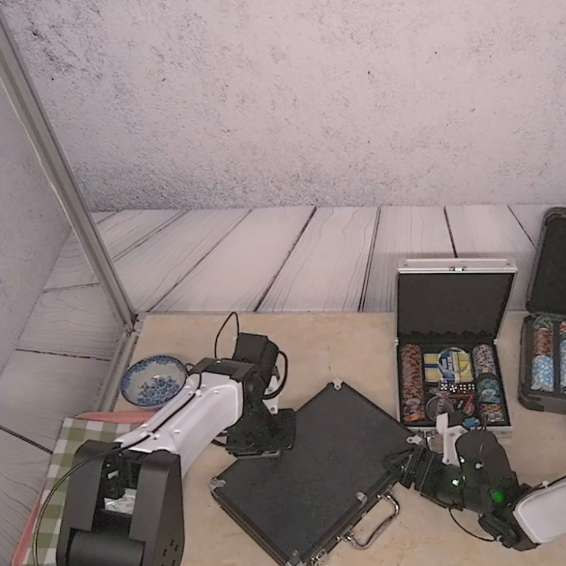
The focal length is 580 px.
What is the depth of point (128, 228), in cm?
110.5
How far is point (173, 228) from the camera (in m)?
1.114
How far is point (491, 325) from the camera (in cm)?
112.7
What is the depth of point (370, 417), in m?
1.005
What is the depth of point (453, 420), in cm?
91.5
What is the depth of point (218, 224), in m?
1.101
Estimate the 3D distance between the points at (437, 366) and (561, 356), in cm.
23.2
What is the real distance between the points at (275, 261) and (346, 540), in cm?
57.6
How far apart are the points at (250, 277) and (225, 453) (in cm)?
47.0
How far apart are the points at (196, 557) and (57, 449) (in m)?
0.322
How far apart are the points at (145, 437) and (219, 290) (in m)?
0.742
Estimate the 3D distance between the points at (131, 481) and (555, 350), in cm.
81.1
